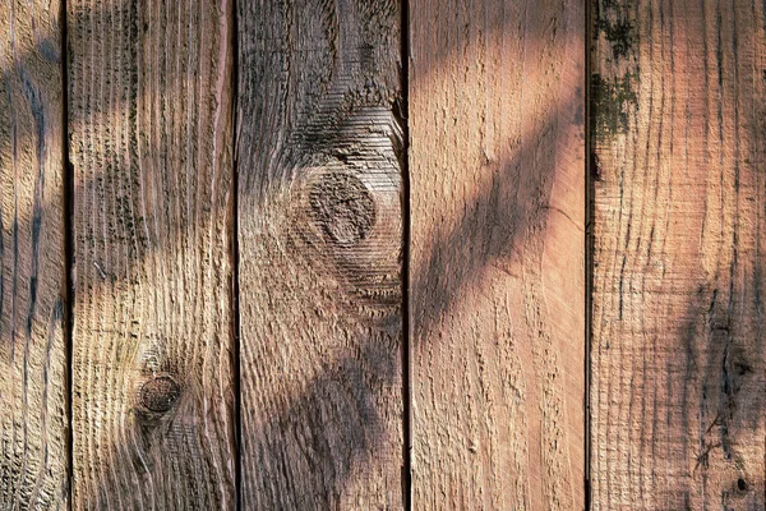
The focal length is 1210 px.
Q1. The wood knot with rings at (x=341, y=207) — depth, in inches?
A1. Roughly 30.6 in.

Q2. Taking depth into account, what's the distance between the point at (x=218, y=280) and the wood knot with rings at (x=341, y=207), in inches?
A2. Roughly 3.7 in.

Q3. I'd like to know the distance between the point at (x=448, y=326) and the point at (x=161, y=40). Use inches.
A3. Roughly 10.5 in.

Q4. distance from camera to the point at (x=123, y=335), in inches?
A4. Roughly 31.4 in.

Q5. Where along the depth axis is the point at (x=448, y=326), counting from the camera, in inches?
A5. Roughly 30.2 in.

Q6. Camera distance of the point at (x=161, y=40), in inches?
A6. Roughly 31.2 in.

